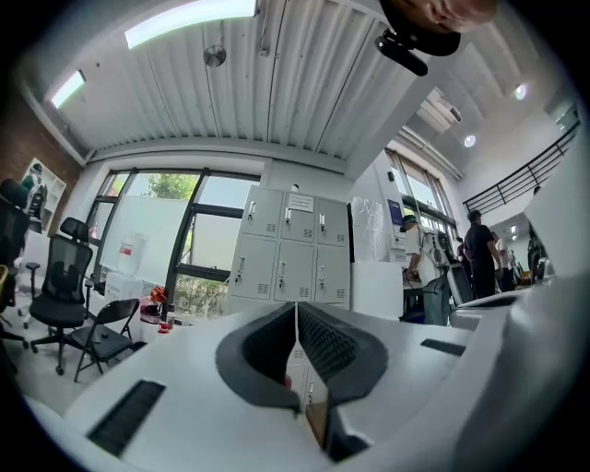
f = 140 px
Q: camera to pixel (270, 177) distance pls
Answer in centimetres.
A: 172.5 centimetres
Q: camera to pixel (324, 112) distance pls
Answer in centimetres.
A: 129.3 centimetres
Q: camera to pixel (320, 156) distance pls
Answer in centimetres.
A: 186.3 centimetres
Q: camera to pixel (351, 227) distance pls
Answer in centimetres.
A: 123.8 centimetres
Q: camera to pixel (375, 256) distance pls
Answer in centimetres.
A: 118.1 centimetres
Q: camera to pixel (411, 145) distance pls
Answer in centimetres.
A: 312.0 centimetres
